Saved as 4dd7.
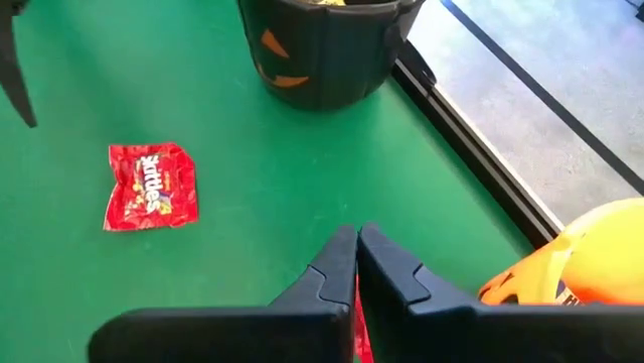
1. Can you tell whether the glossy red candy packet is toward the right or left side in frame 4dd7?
left
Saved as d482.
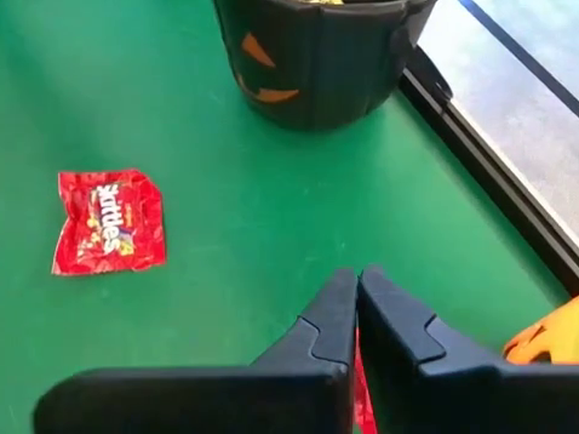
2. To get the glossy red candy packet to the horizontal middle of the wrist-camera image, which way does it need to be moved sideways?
right
